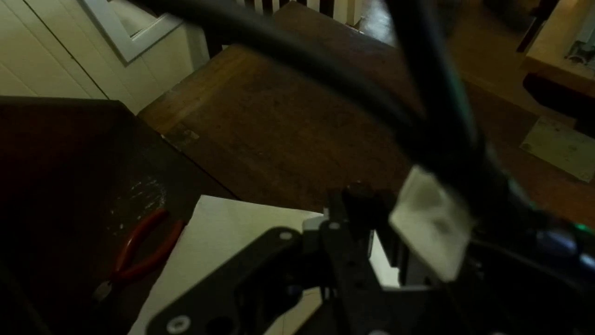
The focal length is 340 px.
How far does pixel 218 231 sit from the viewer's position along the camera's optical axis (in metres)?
0.375

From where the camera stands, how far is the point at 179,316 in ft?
0.268

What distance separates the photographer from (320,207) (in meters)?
0.382

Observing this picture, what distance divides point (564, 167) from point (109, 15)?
2.946 feet

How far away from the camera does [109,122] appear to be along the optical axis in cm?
45.7

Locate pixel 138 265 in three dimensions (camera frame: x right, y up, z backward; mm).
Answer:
(-170, -101, -360)

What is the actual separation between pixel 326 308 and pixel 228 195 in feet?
1.059

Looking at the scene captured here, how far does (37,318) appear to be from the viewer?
1.149 feet

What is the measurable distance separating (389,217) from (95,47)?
0.894m

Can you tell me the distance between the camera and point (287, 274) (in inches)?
4.52

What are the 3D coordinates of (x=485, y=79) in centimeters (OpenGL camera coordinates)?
(79.9, 38.6, -146.3)

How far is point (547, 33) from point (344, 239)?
64.9cm

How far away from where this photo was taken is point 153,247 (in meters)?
0.376

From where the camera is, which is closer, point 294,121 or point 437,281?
point 437,281

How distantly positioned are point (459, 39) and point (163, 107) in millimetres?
1554

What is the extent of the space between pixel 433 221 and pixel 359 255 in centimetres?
4.5

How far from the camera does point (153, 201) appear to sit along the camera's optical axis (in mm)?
404

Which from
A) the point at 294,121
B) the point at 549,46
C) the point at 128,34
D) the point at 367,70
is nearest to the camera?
the point at 294,121

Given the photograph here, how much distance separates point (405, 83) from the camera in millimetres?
468

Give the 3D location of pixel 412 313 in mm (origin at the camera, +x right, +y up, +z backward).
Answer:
(27, -34, -82)

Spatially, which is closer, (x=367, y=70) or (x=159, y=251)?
(x=159, y=251)

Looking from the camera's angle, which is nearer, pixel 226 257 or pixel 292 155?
pixel 226 257

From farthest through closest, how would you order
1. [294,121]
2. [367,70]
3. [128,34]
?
[128,34] → [367,70] → [294,121]
